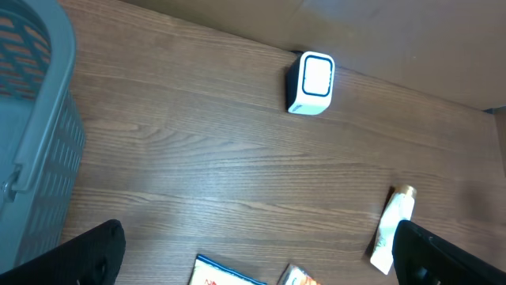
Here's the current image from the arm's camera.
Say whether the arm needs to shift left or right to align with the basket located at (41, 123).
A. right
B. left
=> B
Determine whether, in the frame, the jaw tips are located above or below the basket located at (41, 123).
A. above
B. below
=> B
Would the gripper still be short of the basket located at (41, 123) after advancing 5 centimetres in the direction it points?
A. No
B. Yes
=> B
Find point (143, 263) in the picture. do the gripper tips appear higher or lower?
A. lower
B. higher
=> B
